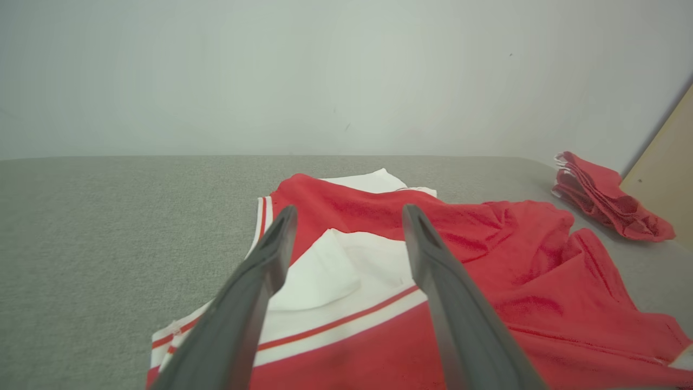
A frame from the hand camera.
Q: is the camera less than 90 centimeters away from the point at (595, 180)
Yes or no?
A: Yes
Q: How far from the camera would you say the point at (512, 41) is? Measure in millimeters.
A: Roughly 581 millimeters from the viewpoint.
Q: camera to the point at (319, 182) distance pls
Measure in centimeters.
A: Around 28 centimeters.
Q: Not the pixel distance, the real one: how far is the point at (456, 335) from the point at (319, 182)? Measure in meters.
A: Roughly 0.23 meters in a straight line.
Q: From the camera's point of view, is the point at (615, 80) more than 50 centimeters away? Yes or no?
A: Yes
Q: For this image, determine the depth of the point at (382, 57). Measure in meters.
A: 0.52 meters.
